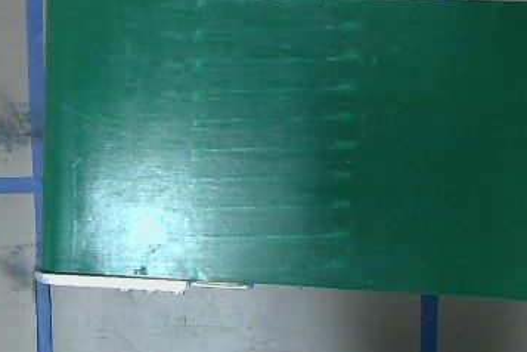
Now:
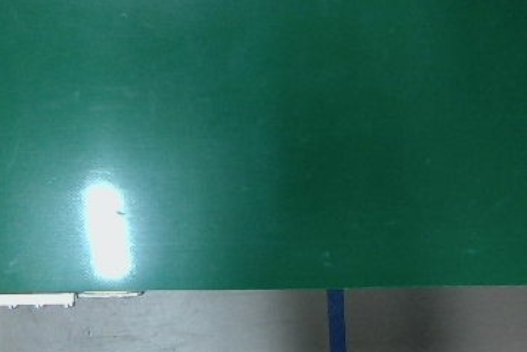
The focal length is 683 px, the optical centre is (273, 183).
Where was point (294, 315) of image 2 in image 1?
[386, 320]
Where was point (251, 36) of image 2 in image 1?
[377, 42]
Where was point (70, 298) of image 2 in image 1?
[182, 285]
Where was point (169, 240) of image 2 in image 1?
[281, 237]
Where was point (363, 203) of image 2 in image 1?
[476, 214]
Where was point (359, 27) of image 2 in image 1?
[484, 39]
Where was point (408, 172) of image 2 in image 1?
[522, 186]
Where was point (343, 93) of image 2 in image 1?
[463, 104]
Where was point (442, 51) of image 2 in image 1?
out of view
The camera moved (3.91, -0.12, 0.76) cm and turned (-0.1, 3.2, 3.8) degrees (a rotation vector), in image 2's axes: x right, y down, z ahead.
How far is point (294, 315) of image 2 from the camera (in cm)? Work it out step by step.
Match in image 1: (386, 320)
Lens distortion: small
Without the rotation = (386, 320) rotated by (0.1, -3.2, -3.8) degrees = (356, 311)
Shift in x = 356 - 294 = 62 px
Pixels from centre = 356 - 273 = 83 px
Depth = (focal length · move right - pixels from centre · move ahead) / shift = (683 · 3.91 - 83 · 0.76) / 62 = (2670.53 - 63.08) / 62 = 2607.45 / 62 = 42.1 cm
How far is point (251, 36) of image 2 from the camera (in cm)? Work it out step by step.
Match in image 1: (377, 42)
Lens distortion: small
Without the rotation = (377, 42) rotated by (0.1, -3.2, -3.8) degrees = (329, 36)
Shift in x = 329 - 251 = 78 px
Pixels from centre = 329 - 273 = 56 px
Depth = (focal length · move right - pixels from centre · move ahead) / shift = (683 · 3.91 - 56 · 0.76) / 78 = (2670.53 - 42.56) / 78 = 2627.97 / 78 = 33.7 cm
